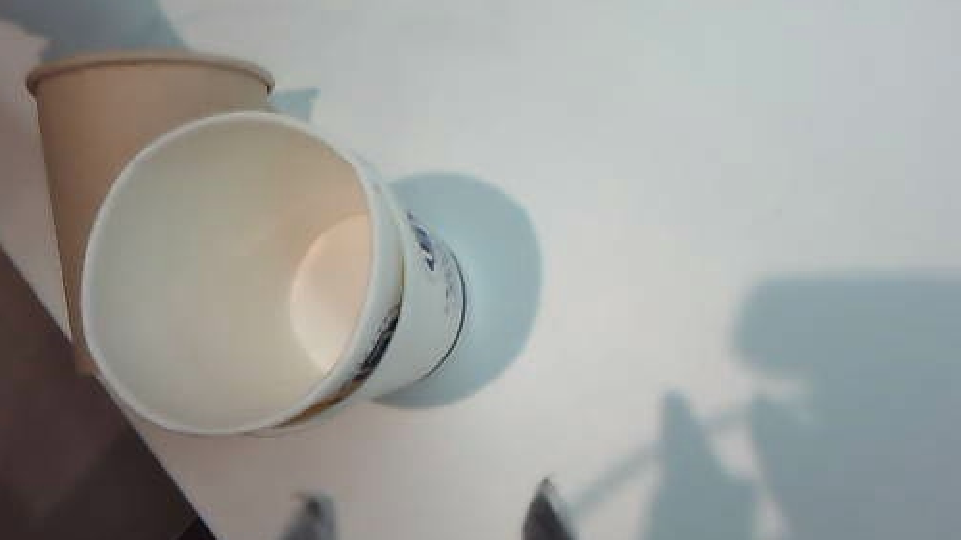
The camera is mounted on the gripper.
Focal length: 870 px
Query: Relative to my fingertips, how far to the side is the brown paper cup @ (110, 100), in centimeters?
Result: Left by 11.6 centimeters
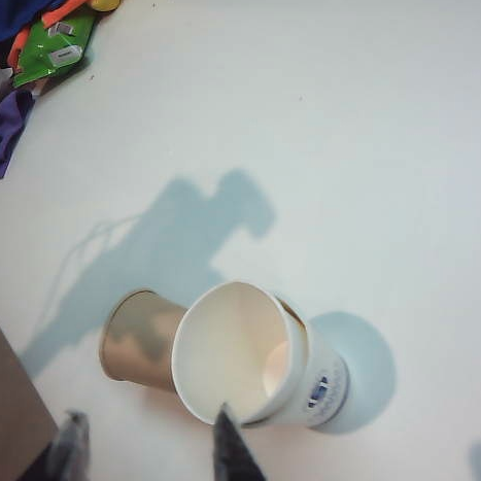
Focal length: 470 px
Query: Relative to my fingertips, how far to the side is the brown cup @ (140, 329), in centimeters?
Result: Left by 3.7 centimeters
